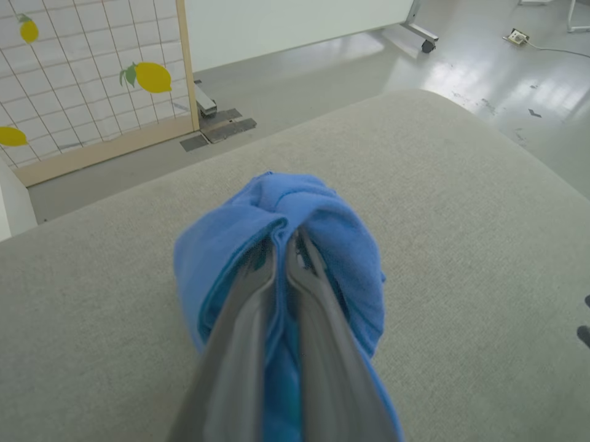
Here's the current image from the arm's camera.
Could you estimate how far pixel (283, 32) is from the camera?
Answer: 41.6 in
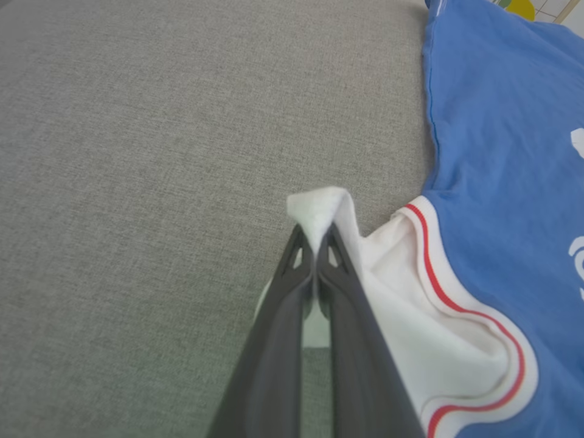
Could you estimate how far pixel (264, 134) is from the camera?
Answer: 7.0 in
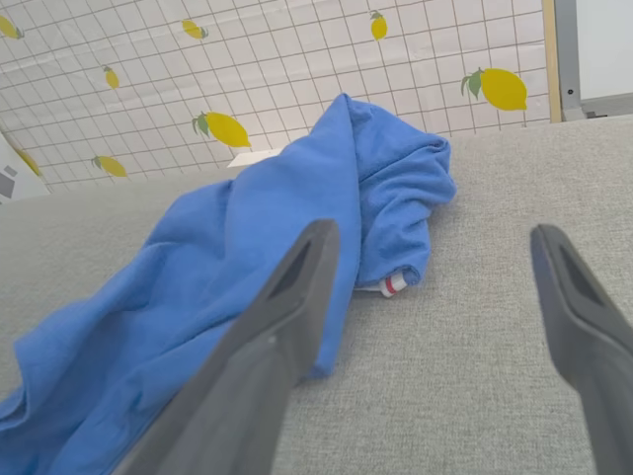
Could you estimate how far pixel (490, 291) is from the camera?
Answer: 9.7 in
